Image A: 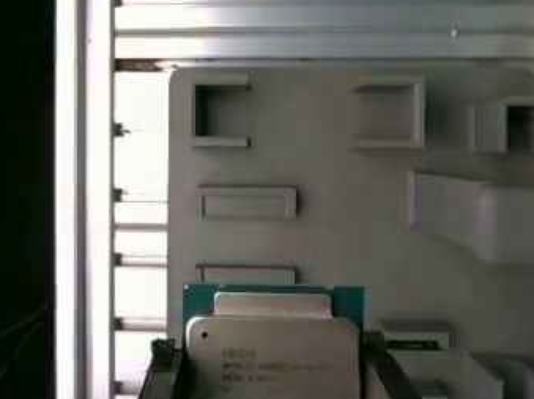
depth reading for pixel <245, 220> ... 14.6 inches
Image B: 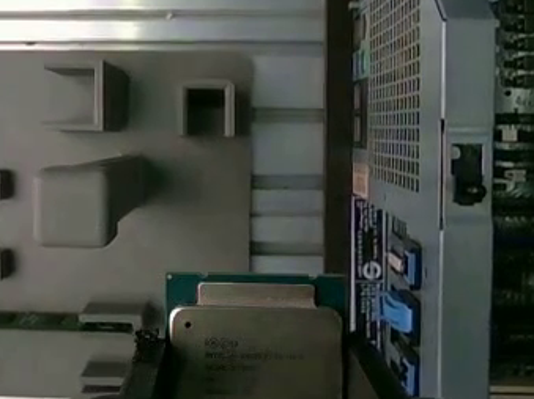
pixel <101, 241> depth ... 8.9 inches
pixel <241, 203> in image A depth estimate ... 14.2 inches
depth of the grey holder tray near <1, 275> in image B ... 14.0 inches
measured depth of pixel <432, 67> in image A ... 14.8 inches
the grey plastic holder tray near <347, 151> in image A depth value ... 14.6 inches
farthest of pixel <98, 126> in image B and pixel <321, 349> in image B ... pixel <98, 126> in image B
